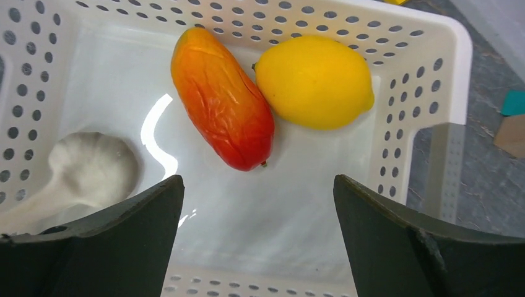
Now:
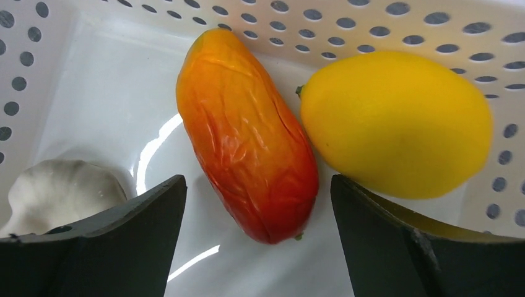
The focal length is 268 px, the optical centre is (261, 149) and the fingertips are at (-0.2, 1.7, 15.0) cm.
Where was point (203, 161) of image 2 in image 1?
[195, 116]
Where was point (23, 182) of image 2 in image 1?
[60, 149]
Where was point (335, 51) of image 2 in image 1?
[277, 38]
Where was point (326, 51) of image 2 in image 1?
[271, 39]
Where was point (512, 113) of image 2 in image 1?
[392, 72]
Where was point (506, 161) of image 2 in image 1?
[391, 103]
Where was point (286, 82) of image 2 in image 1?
[246, 61]
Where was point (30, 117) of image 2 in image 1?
[52, 102]
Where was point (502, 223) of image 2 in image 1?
[390, 141]
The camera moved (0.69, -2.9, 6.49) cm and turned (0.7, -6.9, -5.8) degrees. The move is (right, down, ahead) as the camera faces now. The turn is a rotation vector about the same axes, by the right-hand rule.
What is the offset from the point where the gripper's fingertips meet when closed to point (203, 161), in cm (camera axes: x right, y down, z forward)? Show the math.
Match in image 1: (195, 116)
Lens distortion: small
Without the rotation = (195, 116) rotated by (-0.7, 6.9, 5.8) degrees = (232, 115)
Disparity in y = 115 - 161 = -46 px
Pixels from centre = 115 - 149 = -34 px
Depth = (focal length * move down - pixels from centre * move ahead) / disparity = (268 * (-2.9) - (-34) * 6.49) / (-46) = (-777.2 - (-220.66)) / (-46) = -556.54 / (-46) = 12.1 cm
Right of the camera = (x - centre x) * depth / focal length = (203 - 261) * 12.1 / 268 = -2.6 cm
Down from the camera = (y - centre y) * depth / focal length = (161 - 149) * 12.1 / 268 = 0.5 cm
Offset = (right, down, depth) - fingertips = (-2.6, 0.5, 12.1) - (-0.2, 1.7, 15.0) = (-2.4, -1.2, -2.9) cm
Is that point where the fingertips would close? no
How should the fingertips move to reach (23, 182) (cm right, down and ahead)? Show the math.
Match in image 1: (60, 149)
Lens distortion: small
Without the rotation = (60, 149) rotated by (-0.7, 6.9, 5.8) degrees = (107, 135)
Disparity in x = 107 - 23 = 84 px
Pixels from centre = 107 - 261 = -154 px
Depth = (focal length * move right - pixels from centre * move ahead) / disparity = (268 * 0.69 - (-154) * 6.49) / 84 = (184.92 - (-999.46)) / 84 = 1184.38 / 84 = 14.1 cm
Right of the camera = (x - centre x) * depth / focal length = (23 - 261) * 14.1 / 268 = -12.5 cm
Down from the camera = (y - centre y) * depth / focal length = (182 - 149) * 14.1 / 268 = 1.7 cm
Offset = (right, down, depth) - fingertips = (-12.5, 1.7, 14.1) - (-0.2, 1.7, 15.0) = (-12.3, 0.0, -0.9) cm
Is that point where the fingertips would close? no
